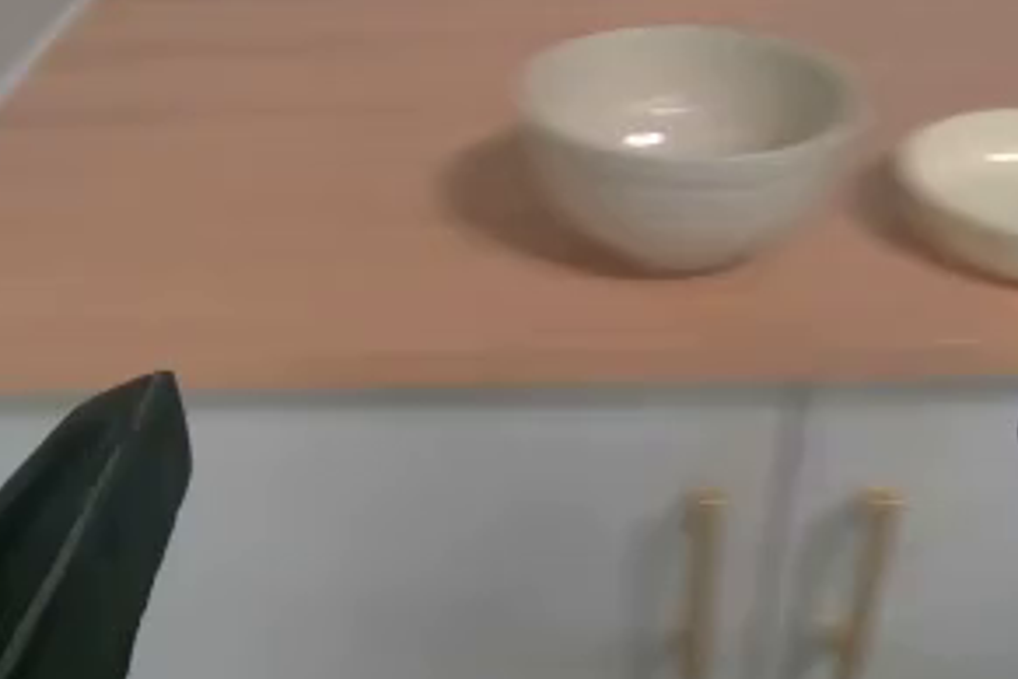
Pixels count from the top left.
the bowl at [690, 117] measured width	12.3 cm.
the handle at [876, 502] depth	51.0 cm.
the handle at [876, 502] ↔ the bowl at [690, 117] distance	20.0 cm.
